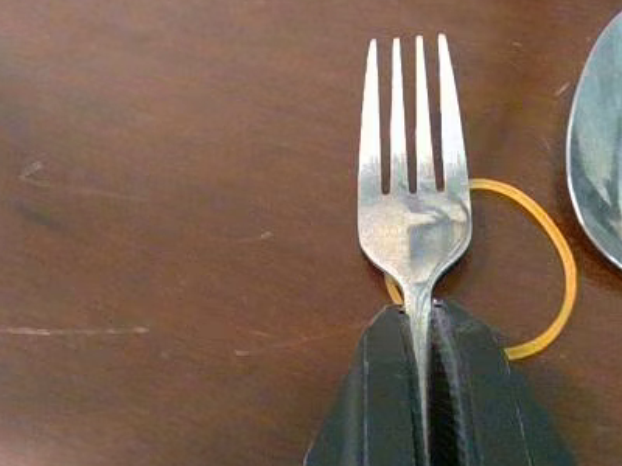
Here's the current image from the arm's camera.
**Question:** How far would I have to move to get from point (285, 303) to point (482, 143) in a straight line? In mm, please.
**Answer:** Close to 51 mm.

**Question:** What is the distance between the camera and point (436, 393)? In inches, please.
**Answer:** That's 3.5 in.

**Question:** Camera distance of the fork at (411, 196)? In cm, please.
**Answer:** Estimated at 11.2 cm.

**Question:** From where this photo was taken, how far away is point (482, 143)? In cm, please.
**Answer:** It's about 12.6 cm away.

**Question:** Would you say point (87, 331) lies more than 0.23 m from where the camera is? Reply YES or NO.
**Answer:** NO

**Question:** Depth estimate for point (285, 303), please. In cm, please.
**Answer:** Estimated at 12.5 cm.

